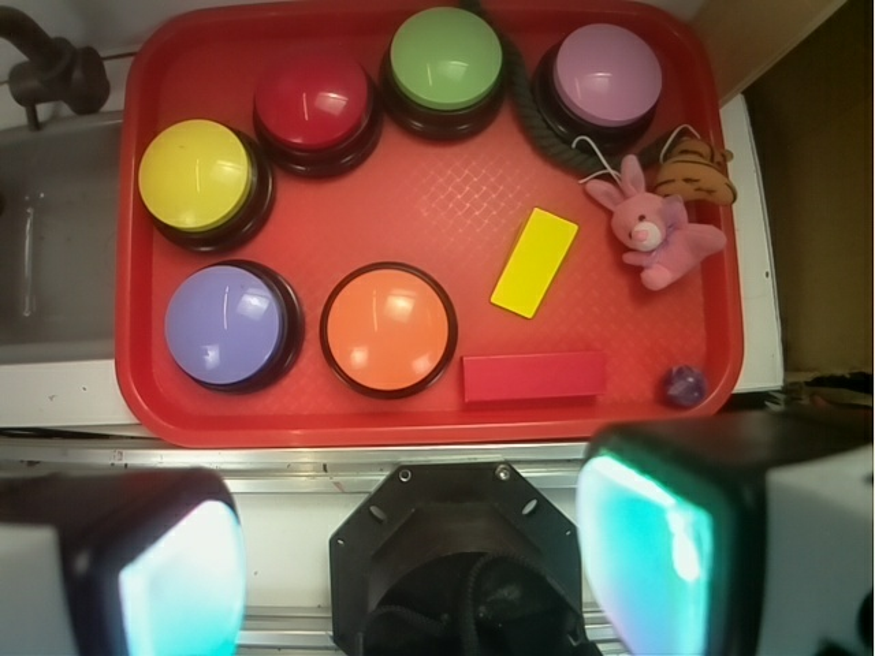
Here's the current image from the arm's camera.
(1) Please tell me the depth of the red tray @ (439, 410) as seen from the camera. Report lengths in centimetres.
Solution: 29.1cm
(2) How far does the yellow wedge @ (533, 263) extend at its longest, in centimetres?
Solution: 6.5cm
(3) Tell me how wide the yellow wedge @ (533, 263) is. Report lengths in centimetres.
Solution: 3.1cm
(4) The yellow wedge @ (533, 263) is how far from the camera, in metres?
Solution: 0.284m
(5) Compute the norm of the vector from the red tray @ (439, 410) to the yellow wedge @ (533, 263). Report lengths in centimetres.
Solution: 11.1cm
